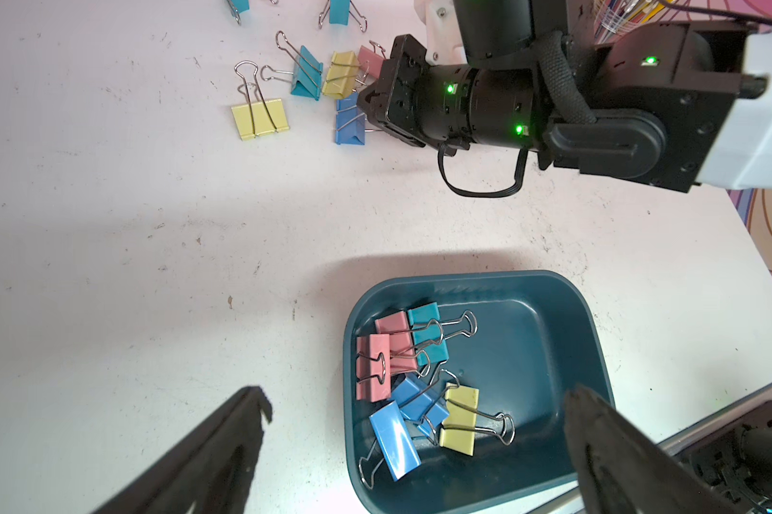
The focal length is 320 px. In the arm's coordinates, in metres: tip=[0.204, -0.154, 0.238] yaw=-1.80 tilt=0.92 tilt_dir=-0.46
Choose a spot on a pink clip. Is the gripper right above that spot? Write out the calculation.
Pink clip: at (374, 352)
Where the gripper would land: (348, 388)
Gap right in the image ≈ 0.023 m
Gap up in the image ≈ 0.025 m
Image right, in the arm's axes = (cos(yaw), sin(yaw)) = (cos(-1.80), sin(-1.80)) = (-0.227, -0.974)
Image up, in the arm's axes = (-sin(yaw), cos(yaw)) = (0.974, -0.227)
Move = gap right × image right + gap up × image up = 0.023 × (-0.227, -0.974) + 0.025 × (0.974, -0.227) = (0.019, -0.028) m
Goal = tip + move = (0.204, -0.154) + (0.019, -0.028) = (0.223, -0.182) m
Distance to move = √(0.019² + (-0.028)²) = 0.034 m
Lined up (within 0.02 m)? 0.034 ≥ 0.02, so no
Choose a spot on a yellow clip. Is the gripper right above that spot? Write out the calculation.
Yellow clip: at (457, 440)
Where the gripper would land: (348, 388)
Gap right in the image ≈ 0.105 m
Gap up in the image ≈ -0.041 m
Image right, in the arm's axes = (cos(yaw), sin(yaw)) = (cos(-1.80), sin(-1.80)) = (-0.227, -0.974)
Image up, in the arm's axes = (-sin(yaw), cos(yaw)) = (0.974, -0.227)
Move = gap right × image right + gap up × image up = 0.105 × (-0.227, -0.974) + (-0.041) × (0.974, -0.227) = (-0.064, -0.093) m
Goal = tip + move = (0.204, -0.154) + (-0.064, -0.093) = (0.140, -0.247) m
Distance to move = √((-0.064)² + (-0.093)²) = 0.113 m
Lined up (within 0.02 m)? 0.113 ≥ 0.02, so no
